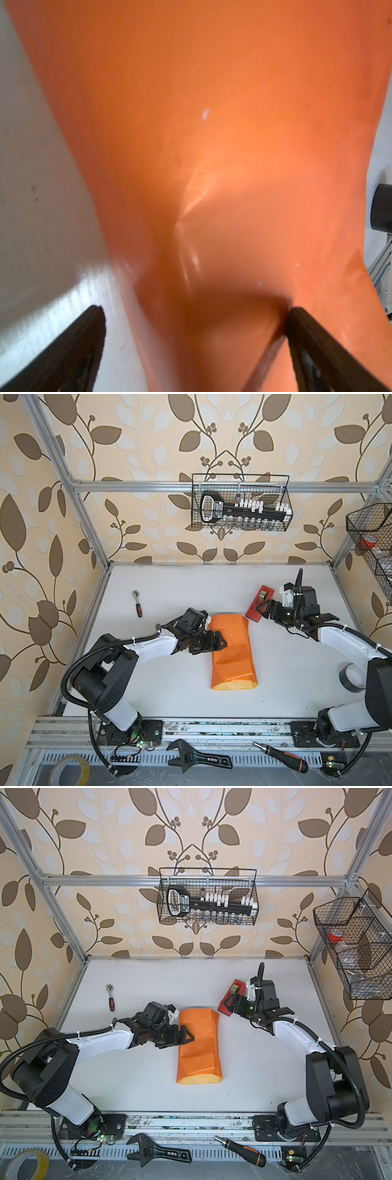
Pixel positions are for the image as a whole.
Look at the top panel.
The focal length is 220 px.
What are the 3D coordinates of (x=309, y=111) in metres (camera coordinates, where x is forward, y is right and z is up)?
(0.069, 0.036, 0.025)

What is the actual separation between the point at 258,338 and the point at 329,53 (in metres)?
0.095

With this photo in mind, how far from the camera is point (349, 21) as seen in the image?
6.8cm

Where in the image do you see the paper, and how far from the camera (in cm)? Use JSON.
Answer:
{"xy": [222, 136], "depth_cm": 5.3}

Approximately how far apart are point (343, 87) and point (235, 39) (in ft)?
0.162

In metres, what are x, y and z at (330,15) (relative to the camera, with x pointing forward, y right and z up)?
(0.061, 0.038, 0.048)

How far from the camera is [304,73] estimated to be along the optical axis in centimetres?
6.4

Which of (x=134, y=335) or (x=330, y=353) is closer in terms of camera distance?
(x=330, y=353)

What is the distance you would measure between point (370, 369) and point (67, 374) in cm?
15.6

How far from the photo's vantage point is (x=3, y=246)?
0.091 m

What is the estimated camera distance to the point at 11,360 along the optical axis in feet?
0.318

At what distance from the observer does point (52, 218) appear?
0.328ft

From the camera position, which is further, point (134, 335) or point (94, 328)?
point (134, 335)

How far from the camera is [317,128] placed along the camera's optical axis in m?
0.072

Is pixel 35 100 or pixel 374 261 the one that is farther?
pixel 374 261

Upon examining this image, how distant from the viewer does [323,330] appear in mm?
75

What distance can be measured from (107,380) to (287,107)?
0.521 ft

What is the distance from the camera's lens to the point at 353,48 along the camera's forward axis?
74mm
